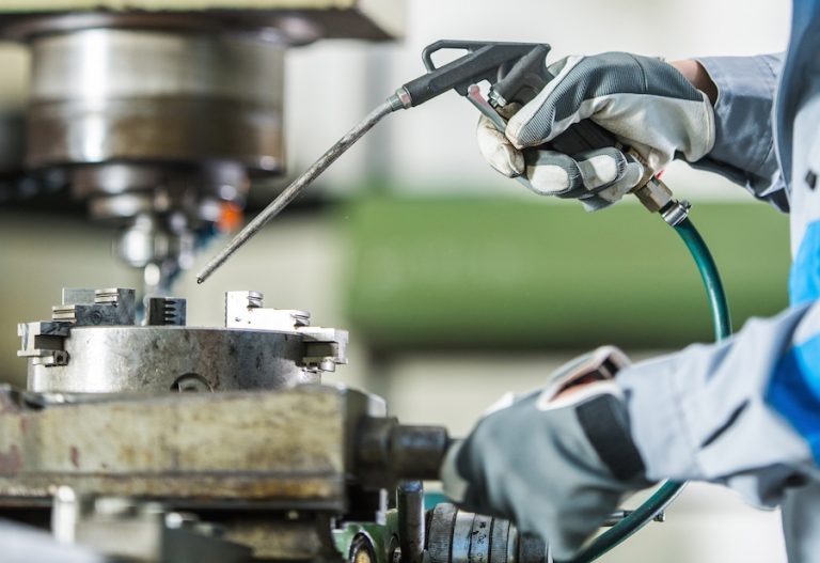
Looking through the camera, the jacket sleeve near (745, 125) is about 1.62 m away.
Looking through the camera, the long metal nozzle near (295, 188) is about 1.46 m away.
Looking through the camera, the work glove near (614, 108) is about 1.53 m away.
Looking through the camera, the air blow gun near (466, 78) is about 1.48 m away.
